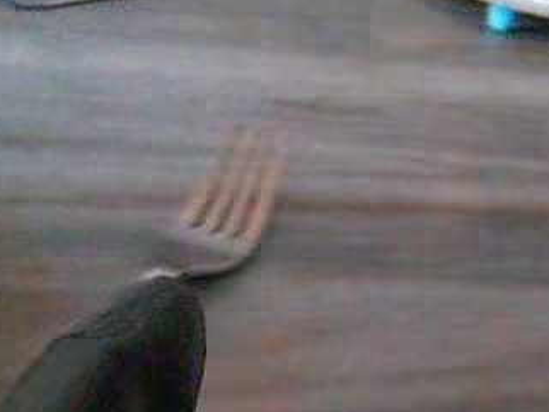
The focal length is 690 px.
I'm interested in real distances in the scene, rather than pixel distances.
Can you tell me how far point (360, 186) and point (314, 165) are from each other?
0.017 meters

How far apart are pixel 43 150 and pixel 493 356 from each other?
0.144 meters

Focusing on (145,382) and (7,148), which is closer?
(145,382)

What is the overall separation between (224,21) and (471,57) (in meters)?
0.121

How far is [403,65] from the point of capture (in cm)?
31.5

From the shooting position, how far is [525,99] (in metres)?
0.295

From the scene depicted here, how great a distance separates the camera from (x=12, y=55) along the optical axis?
0.921ft

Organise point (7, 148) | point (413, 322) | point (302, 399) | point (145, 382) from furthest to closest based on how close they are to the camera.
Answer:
point (7, 148) > point (413, 322) > point (302, 399) > point (145, 382)

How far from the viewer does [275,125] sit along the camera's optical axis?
0.246 m

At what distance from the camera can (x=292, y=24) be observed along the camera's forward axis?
34.9cm

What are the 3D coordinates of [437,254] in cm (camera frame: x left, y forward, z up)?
(-4.5, 18.4, -1.3)

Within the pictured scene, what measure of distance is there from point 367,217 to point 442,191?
0.033 m

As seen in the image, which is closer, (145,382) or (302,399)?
(145,382)

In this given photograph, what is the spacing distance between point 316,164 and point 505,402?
10.7 cm

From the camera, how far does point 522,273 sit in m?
0.180

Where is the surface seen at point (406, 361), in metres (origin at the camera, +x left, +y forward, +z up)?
(-0.029, 0.147, -0.034)

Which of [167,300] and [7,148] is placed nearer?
[167,300]

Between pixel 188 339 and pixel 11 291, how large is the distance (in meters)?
0.078

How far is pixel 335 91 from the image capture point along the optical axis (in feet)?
0.918

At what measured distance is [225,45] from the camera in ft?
1.031

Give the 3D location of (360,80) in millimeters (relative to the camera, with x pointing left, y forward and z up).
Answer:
(-37, 292, 52)

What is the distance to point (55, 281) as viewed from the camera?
162mm

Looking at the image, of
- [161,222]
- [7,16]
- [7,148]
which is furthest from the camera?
[7,16]
